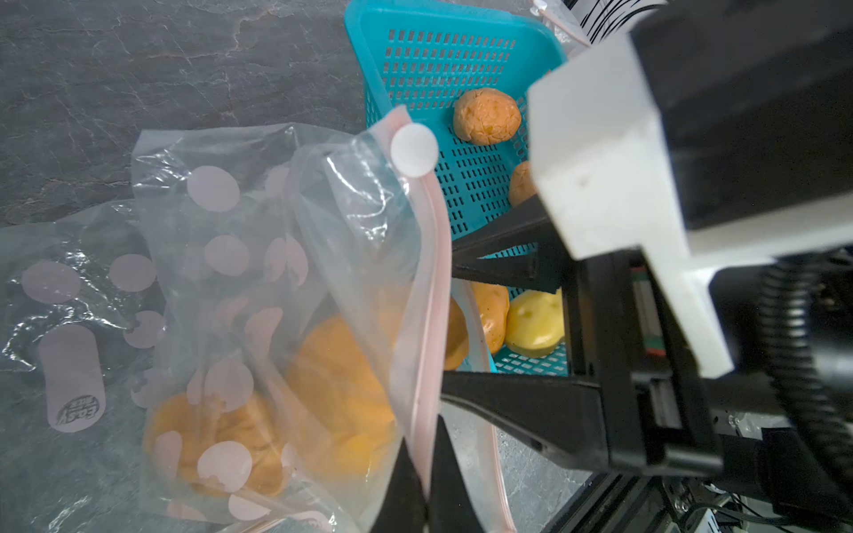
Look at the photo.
Quick one: depth of the wrinkled bagged potato near x=487, y=115?
35 cm

How wide is the wrinkled bagged potato near x=487, y=115 from the gripper's point of view?
8 cm

